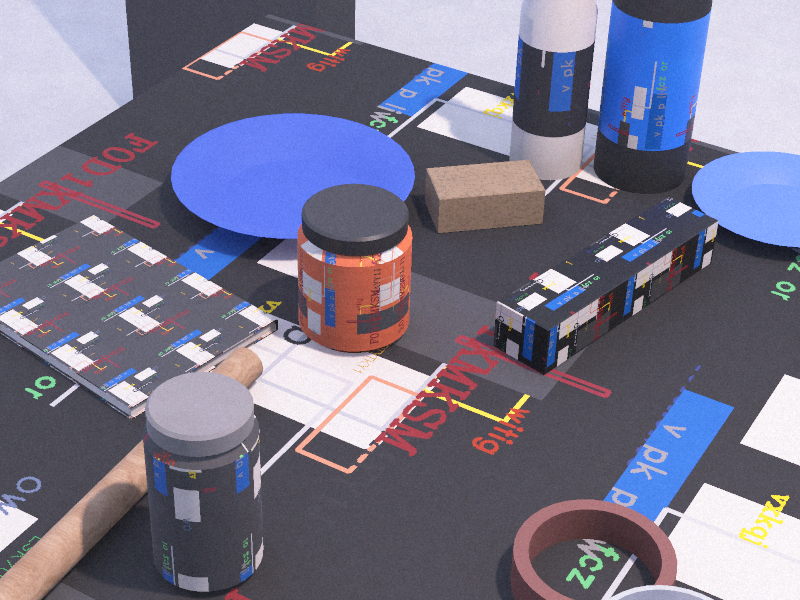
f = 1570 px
Relative to the camera, the book seen at (x=120, y=313) sits at a depth of four feet.
From the viewpoint of this photo, the jar seen at (x=354, y=268) is three feet away.
The range from the camera to pixel (x=135, y=259) is four feet.
